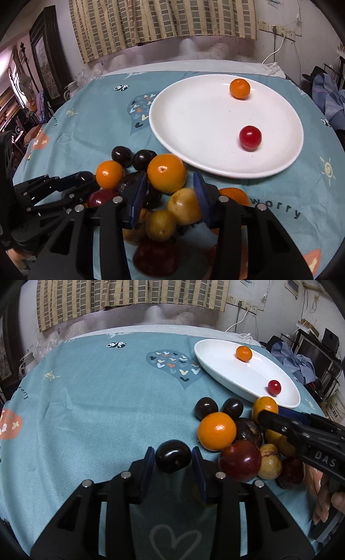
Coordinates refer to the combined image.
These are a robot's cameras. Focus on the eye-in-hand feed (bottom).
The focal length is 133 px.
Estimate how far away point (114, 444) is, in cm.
12.5
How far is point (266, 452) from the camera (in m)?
0.10
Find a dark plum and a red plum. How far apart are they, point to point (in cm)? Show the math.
Dark plum: at (173, 456), depth ≈ 10.3 cm
Red plum: at (240, 460), depth ≈ 9.1 cm
Offset across the image ≈ 5.3 cm
Depth offset = 10.3 - 9.1 = 1.2 cm
Total distance = √(offset across the image² + depth offset²) = √(5.3² + 1.2²) = 5.4 cm
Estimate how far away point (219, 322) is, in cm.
82.4
